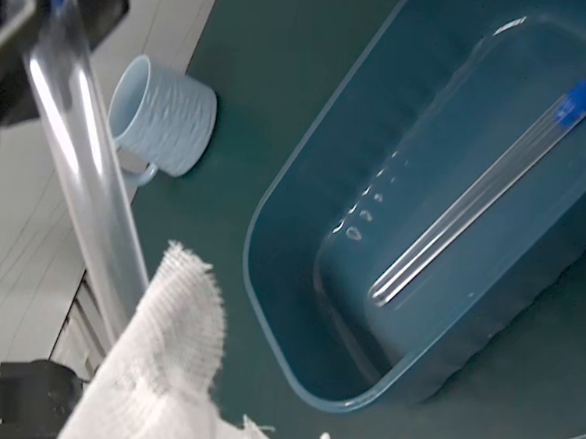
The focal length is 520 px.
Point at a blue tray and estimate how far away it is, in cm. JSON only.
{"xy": [543, 4], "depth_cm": 30.0}
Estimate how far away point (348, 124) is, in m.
0.342
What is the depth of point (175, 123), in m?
0.540
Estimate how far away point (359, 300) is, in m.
0.356
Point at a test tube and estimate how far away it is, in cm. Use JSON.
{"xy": [579, 101], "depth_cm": 27.2}
